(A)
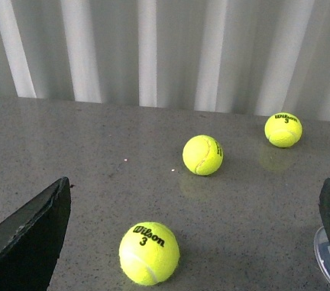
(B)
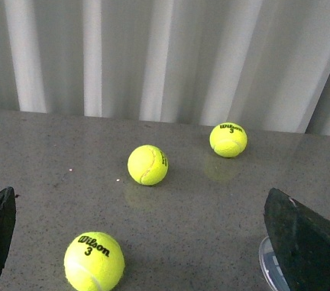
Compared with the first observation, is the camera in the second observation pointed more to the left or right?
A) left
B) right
B

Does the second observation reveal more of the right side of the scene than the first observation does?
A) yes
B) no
A

